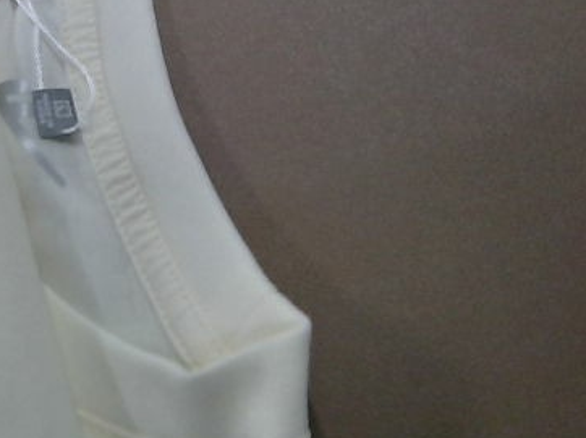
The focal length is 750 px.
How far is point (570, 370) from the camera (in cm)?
16.9
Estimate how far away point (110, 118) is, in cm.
20.8
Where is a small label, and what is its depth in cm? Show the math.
Location: (54, 102)
Endpoints: (34, 115), (76, 108)
Apparent size = sqrt((76 - 34)^2 + (115 - 108)^2) = 43 px
True size ≈ 1.2 cm
Depth = focal length * true size / apparent size = 750 * 1.2 / 43 = 20.9 cm
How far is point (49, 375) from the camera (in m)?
0.18
